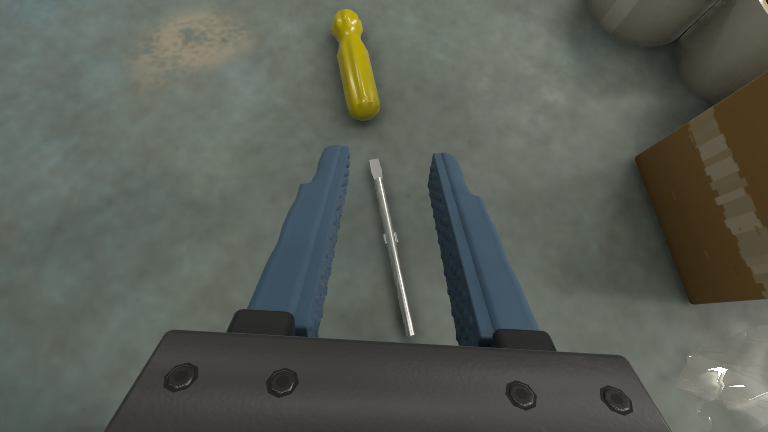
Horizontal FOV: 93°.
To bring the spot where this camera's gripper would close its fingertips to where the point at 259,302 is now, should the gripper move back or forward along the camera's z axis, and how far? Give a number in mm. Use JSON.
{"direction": "back", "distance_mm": 85}

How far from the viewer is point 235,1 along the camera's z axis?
0.891ft

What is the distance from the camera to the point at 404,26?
273 millimetres

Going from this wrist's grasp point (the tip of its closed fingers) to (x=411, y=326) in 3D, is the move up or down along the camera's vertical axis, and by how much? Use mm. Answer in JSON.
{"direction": "down", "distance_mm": 84}

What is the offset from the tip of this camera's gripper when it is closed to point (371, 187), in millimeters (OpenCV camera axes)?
(-11, 5, 66)

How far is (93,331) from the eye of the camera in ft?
0.653

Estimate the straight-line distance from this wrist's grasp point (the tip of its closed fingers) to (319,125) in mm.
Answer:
98

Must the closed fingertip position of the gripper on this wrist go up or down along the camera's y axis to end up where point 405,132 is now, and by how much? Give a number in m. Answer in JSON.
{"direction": "up", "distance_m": 0.034}

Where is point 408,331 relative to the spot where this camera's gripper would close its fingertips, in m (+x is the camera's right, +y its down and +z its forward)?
(0.011, 0.087, 0.035)

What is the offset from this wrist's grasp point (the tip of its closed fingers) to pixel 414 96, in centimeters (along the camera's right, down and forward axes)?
(1.9, -6.1, 8.8)

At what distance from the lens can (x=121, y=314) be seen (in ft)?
0.664

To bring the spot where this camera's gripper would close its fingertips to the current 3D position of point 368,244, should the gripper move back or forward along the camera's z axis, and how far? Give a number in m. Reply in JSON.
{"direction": "forward", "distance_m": 0.055}

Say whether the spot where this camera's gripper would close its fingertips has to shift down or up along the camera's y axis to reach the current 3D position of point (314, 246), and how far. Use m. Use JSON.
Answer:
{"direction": "down", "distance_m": 0.031}

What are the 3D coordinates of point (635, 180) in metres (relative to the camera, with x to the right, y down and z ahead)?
(0.168, -0.024, 0.244)

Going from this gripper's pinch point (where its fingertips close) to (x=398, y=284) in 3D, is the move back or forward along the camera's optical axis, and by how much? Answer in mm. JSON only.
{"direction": "forward", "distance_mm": 43}

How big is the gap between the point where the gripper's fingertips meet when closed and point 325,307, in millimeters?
94

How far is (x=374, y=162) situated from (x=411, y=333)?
0.107 metres

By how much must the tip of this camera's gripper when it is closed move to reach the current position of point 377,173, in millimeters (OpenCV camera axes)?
(-7, -4, 64)
